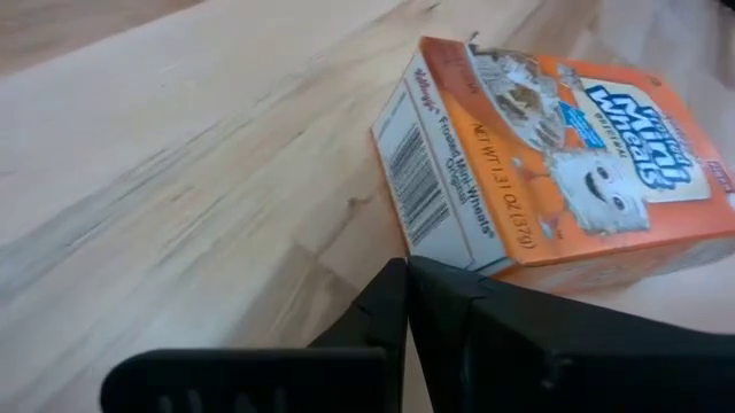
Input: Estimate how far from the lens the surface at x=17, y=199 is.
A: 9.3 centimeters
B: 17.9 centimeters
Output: A
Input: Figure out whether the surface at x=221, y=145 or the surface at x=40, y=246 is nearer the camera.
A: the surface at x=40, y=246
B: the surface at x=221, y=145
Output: A
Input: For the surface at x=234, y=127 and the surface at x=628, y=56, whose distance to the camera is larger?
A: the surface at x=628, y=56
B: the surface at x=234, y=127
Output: A
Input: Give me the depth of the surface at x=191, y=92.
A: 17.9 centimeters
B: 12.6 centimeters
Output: B
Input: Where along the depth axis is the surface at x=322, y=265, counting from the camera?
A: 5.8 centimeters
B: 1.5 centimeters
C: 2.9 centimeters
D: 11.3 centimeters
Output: D
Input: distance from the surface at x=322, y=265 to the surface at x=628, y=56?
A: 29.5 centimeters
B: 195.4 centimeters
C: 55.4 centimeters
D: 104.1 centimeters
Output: A
